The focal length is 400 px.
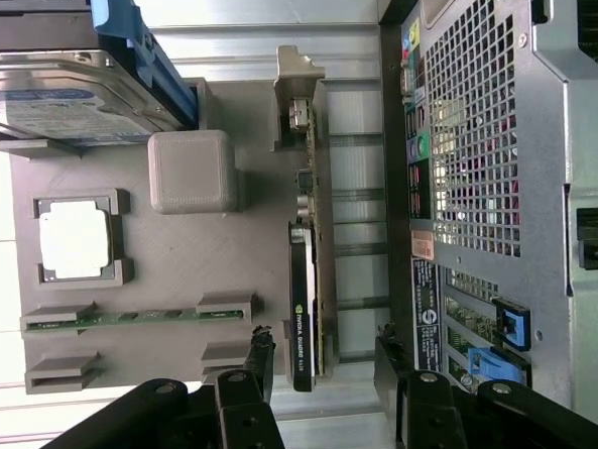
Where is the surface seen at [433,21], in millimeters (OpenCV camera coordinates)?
(75, -113, 218)

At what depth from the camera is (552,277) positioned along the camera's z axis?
0.130 metres

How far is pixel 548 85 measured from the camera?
12.8 centimetres

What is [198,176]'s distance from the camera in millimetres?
139

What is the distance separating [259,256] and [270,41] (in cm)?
15.3

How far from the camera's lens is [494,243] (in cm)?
16.7

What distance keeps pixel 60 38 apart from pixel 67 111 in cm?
6.9

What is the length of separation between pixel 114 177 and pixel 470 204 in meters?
0.227

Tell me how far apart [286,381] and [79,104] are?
22.4cm

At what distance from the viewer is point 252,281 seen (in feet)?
0.925

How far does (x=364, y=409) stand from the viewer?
0.968ft

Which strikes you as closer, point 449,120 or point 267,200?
point 449,120

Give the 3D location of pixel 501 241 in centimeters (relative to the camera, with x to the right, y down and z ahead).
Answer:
(8.4, 0.7, 16.1)

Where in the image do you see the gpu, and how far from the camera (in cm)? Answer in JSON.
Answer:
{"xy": [304, 302], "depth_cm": 20.8}

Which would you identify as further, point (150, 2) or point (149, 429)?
point (150, 2)

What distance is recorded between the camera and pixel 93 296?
0.901 ft

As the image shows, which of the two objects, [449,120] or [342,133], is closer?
[449,120]

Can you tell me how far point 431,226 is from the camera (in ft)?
0.781
